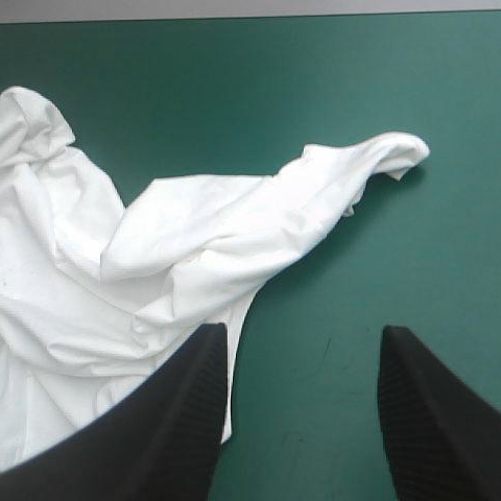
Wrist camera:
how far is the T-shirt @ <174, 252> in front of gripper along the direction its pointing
308 mm

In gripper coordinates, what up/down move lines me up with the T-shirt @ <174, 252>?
106 mm down

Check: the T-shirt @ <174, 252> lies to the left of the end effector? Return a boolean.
true

